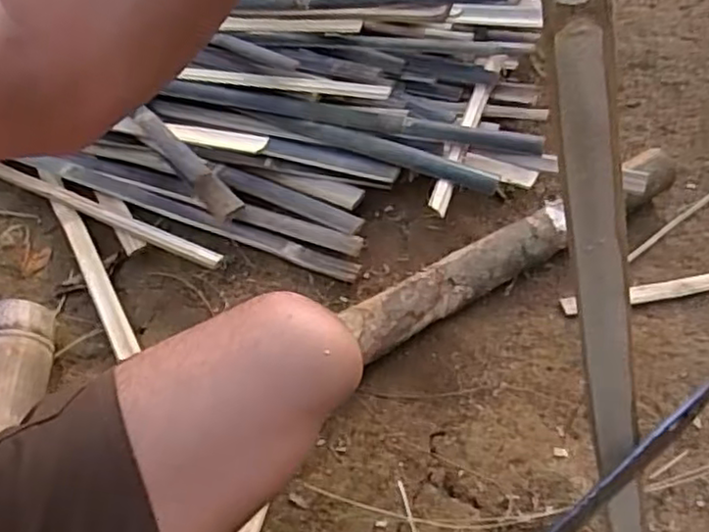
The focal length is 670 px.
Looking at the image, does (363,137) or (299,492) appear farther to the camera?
(363,137)

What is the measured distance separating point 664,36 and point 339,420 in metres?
0.945

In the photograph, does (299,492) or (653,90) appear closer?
(299,492)

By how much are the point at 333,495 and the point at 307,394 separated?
0.311m

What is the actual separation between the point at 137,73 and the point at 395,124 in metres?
0.687

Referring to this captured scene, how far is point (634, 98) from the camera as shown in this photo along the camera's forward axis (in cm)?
117.4

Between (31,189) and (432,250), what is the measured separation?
64.1 centimetres

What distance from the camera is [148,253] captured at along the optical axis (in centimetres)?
95.9

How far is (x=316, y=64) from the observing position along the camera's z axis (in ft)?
3.492

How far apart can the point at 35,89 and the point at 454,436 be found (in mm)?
602

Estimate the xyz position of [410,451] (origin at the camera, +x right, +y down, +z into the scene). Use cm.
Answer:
(6.4, 21.1, 77.4)

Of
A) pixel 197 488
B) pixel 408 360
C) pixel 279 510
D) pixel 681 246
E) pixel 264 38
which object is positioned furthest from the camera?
pixel 264 38

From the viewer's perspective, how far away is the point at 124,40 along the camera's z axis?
32.2cm

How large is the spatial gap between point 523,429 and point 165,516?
0.469 metres

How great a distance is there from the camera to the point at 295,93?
3.364 ft

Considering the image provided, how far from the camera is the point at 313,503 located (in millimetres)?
728

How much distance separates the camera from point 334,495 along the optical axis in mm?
734

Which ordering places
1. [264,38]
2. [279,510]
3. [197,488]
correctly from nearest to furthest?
[197,488]
[279,510]
[264,38]

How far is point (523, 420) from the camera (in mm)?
793

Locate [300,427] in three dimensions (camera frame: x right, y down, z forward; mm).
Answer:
(-38, 113, 468)

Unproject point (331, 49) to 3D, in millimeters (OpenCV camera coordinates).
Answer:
(-38, -346, 1080)

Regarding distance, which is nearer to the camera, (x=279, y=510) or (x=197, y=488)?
(x=197, y=488)

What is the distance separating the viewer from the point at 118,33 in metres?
0.320
